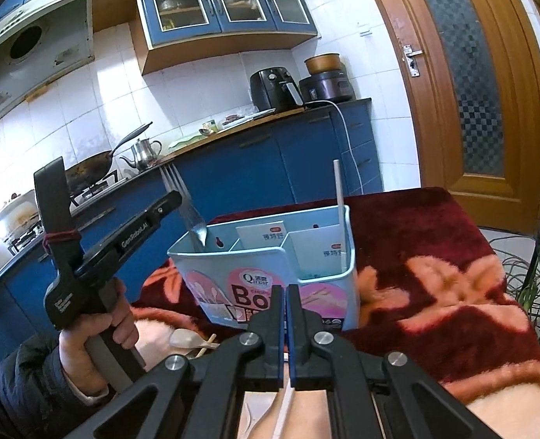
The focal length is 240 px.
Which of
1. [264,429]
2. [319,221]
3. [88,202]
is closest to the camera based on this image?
[264,429]

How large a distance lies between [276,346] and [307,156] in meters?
1.06

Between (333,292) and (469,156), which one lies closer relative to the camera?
(333,292)

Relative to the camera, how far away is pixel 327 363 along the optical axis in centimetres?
6.8

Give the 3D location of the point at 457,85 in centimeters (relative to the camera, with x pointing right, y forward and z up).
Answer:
(89.6, 75.3, 67.2)

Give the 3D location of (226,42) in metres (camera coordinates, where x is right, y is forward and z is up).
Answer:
(-0.249, 1.026, 0.962)

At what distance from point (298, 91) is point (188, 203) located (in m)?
1.09

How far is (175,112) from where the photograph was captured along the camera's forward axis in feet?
3.76

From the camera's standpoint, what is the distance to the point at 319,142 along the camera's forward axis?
1100 mm

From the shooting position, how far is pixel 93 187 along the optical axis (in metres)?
0.77

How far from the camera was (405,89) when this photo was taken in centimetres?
104.4

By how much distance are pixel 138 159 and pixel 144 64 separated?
490 millimetres

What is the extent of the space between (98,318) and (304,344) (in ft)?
0.55

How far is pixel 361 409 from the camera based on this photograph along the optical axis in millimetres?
44

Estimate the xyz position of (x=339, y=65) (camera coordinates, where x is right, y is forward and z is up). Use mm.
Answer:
(404, 1181, 932)

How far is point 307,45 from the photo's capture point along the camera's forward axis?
136.0cm

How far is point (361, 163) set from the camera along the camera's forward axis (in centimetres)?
131.6

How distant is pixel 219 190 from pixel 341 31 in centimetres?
128.0

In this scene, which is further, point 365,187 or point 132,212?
point 365,187

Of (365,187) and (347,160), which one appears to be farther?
(365,187)

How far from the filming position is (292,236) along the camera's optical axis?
0.798 ft

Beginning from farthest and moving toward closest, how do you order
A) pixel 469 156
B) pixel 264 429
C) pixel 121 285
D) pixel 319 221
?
pixel 469 156, pixel 319 221, pixel 121 285, pixel 264 429

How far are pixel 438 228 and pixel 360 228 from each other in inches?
4.98
